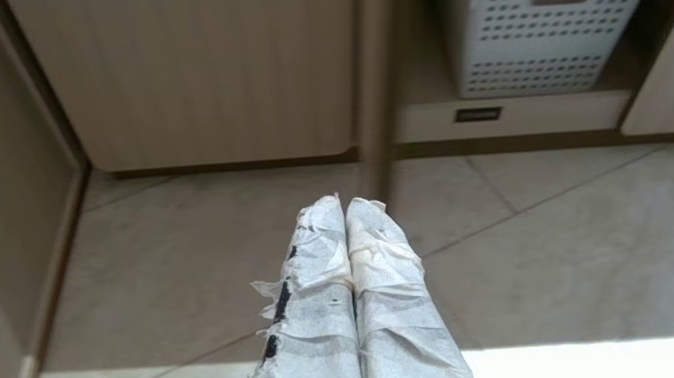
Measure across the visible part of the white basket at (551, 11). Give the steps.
True size ≈ 28.4 cm
Endpoints: (438, 13), (633, 11)
Size in the image = √((633 - 438)² + (13 - 11)²) = 195 px
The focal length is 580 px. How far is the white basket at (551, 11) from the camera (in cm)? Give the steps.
Depth = focal length × true size / size in the image = 580 × 28.4 / 195 = 84.5 cm
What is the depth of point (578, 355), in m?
0.76
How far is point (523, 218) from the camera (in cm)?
89.1
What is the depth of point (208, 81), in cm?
81.0
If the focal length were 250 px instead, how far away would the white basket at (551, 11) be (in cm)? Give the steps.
Depth = focal length × true size / size in the image = 250 × 28.4 / 195 = 36.4 cm
